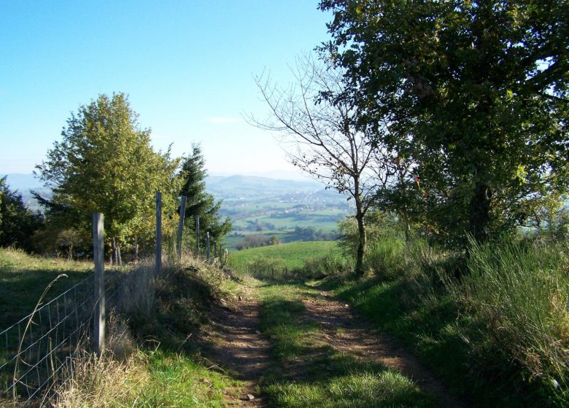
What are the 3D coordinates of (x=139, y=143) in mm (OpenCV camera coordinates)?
(-7481, -3147, 20844)

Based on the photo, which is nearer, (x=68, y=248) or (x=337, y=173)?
(x=337, y=173)

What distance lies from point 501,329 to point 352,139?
1097 cm

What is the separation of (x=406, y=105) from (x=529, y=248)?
371 cm

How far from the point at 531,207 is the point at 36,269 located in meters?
11.5

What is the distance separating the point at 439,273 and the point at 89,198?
16150mm

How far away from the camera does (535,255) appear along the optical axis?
4.89 metres

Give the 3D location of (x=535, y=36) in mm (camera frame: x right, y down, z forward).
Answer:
(4051, -2711, 6504)

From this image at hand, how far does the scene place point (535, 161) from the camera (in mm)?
6871

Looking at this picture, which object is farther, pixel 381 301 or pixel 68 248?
pixel 68 248

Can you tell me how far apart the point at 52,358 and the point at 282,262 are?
40453 mm

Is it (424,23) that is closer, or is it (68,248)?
(424,23)

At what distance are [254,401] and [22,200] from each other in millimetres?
35758

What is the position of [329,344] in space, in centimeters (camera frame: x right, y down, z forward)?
(72, 225, 646)

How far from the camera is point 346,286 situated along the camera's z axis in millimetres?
13492

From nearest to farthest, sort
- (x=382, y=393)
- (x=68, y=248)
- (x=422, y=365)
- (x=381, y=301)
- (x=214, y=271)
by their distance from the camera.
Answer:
(x=382, y=393) < (x=422, y=365) < (x=381, y=301) < (x=214, y=271) < (x=68, y=248)

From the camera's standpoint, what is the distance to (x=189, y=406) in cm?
393

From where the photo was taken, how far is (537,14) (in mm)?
6352

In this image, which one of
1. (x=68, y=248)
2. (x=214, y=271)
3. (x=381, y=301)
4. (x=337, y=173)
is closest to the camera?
(x=381, y=301)

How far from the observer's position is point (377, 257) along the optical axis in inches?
559

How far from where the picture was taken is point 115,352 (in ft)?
14.2

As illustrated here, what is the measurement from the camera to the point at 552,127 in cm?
669

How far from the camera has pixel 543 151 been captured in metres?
6.51
